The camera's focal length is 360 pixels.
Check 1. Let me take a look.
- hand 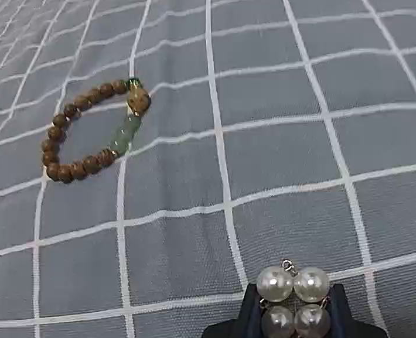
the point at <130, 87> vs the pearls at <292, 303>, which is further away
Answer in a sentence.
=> The point at <130, 87> is more distant.
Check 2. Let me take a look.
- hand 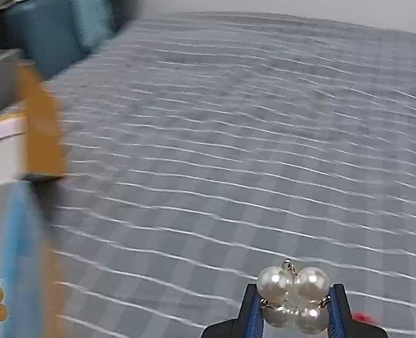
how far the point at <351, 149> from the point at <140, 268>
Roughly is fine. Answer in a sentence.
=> It comes to 386 millimetres.
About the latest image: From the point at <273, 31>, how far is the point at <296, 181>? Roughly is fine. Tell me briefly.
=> roughly 668 millimetres
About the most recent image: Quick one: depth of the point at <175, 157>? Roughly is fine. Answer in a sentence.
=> Its depth is about 564 millimetres.
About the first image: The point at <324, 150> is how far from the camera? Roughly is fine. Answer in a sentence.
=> It's roughly 146 millimetres from the lens.
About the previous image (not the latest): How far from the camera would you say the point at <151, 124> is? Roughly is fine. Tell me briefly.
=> Estimated at 176 millimetres.
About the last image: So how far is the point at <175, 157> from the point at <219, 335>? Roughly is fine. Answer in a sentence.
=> That's roughly 483 millimetres.
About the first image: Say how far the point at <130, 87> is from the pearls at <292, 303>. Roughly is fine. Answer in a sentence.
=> They're about 137 millimetres apart.
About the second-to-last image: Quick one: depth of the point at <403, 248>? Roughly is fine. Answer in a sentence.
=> It's about 116 millimetres away.
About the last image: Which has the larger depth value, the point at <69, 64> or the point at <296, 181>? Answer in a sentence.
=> The point at <69, 64> sits farther back.
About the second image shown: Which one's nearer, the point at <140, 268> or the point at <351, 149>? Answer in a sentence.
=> The point at <140, 268> is the nearer one.
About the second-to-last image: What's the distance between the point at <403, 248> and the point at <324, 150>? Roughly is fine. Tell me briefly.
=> Around 52 millimetres, point to point.
